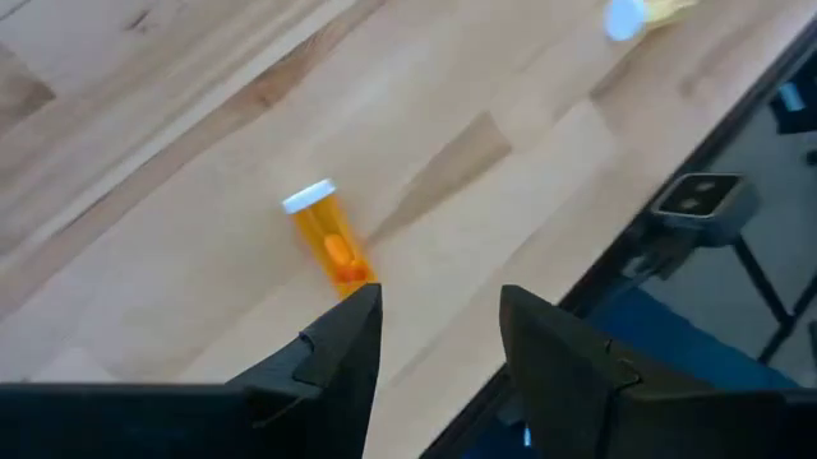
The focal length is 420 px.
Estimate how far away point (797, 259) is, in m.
1.490
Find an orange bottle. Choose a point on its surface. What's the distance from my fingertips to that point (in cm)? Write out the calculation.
Where the fingertips would meet: pixel (449, 305), depth ≈ 11.0 cm
Orange bottle: pixel (313, 208), depth ≈ 22.6 cm
Forward = object depth - fingertip depth = 22.6 - 11.0 = 11.6 cm
Right of the fingertips ≈ -6.4 cm
Down from the fingertips ≈ -3.2 cm
Straight-line distance = √(forward² + right² + down²) = √(11.6² + (-6.4)² + (-3.2)²) = 13.6 cm
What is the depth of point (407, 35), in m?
0.240
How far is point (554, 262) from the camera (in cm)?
28.6
